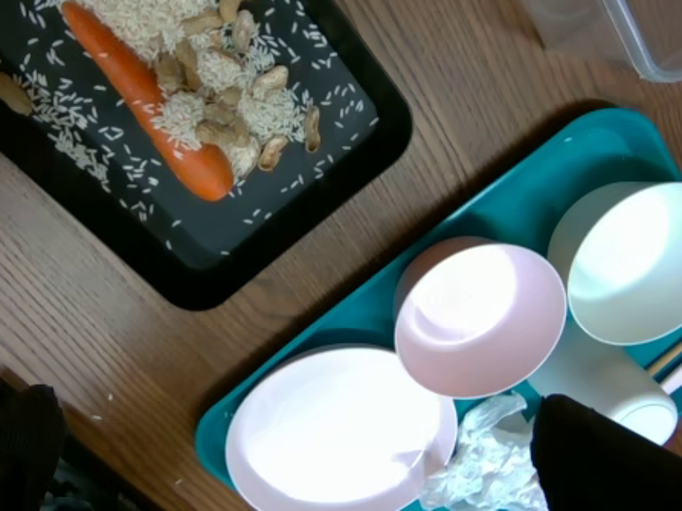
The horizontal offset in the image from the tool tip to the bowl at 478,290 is 13 centimeters right.
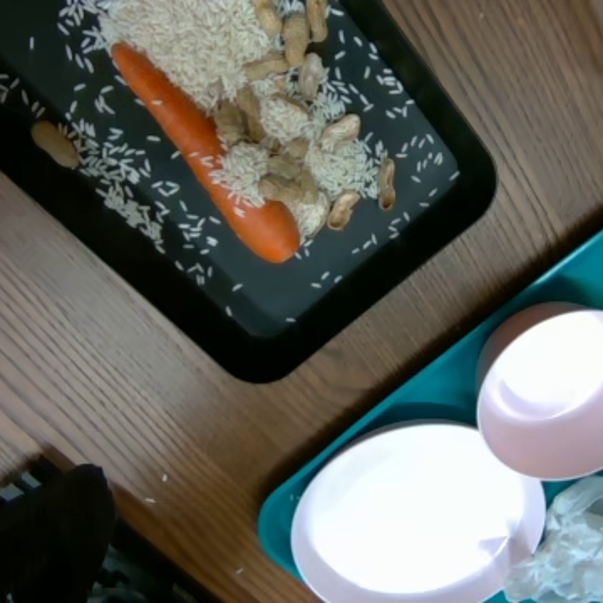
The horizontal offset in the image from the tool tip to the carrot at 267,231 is 6 centimeters left.
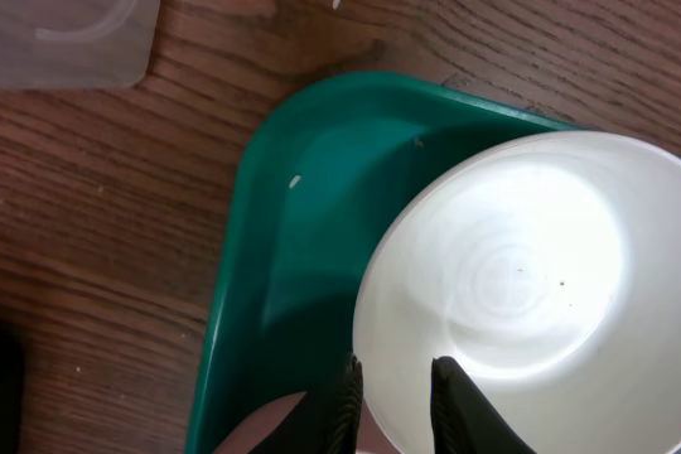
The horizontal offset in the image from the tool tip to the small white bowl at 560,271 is 6 centimeters right.
